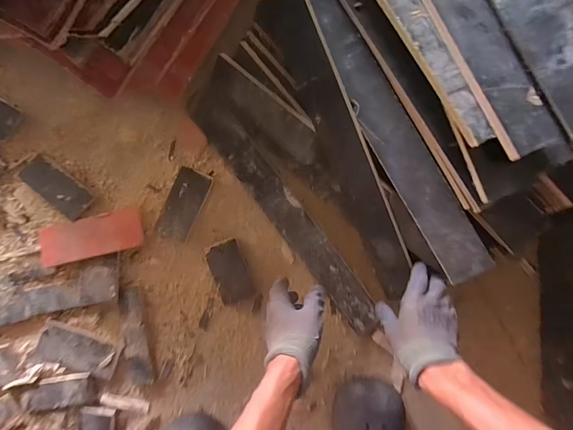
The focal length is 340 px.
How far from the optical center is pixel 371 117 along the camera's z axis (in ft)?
1.56

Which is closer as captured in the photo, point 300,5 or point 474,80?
point 474,80

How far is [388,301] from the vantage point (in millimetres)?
589

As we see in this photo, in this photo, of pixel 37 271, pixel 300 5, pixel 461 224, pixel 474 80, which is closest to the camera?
pixel 474 80

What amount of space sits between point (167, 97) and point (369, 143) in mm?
378

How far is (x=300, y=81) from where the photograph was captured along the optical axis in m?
0.49

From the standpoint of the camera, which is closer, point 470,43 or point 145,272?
point 470,43

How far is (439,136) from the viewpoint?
44.5 centimetres

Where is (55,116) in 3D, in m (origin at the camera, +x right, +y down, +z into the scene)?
(-0.425, -0.181, 0.620)

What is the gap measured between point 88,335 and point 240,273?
0.971ft

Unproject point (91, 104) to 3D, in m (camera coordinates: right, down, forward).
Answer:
(-0.354, -0.200, 0.609)

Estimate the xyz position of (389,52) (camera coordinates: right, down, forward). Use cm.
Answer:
(13.8, -21.7, 44.8)

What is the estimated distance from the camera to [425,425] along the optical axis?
2.118 feet

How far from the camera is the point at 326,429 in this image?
2.055 ft

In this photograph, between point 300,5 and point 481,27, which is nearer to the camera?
point 481,27

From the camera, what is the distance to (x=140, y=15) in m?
0.52

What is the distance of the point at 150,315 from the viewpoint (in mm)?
610

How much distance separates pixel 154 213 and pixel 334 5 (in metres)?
0.45

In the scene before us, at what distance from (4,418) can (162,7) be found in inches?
29.86

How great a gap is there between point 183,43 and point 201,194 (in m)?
0.27

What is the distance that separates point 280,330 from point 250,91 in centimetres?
38.1

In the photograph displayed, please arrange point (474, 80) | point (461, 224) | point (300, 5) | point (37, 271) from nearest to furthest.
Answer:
point (474, 80)
point (300, 5)
point (461, 224)
point (37, 271)

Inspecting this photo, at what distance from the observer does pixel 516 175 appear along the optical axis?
1.313ft
